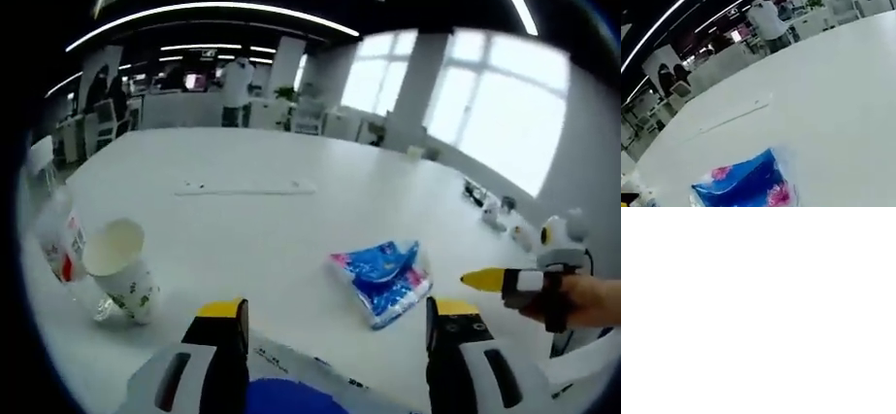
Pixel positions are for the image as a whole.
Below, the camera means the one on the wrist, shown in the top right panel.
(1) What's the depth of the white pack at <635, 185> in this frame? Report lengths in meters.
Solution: Approximately 0.297 m
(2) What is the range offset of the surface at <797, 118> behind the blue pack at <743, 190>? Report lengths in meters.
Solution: Approximately 0.106 m
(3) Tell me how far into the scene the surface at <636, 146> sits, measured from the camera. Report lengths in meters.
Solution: Approximately 4.036 m
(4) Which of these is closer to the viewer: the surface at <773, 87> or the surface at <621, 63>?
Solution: The surface at <773, 87>
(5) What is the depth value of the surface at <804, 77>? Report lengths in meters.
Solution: Approximately 0.441 m
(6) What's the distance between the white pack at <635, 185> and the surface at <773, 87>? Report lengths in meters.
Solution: Approximately 0.426 m
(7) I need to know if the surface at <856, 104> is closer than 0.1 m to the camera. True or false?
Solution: False
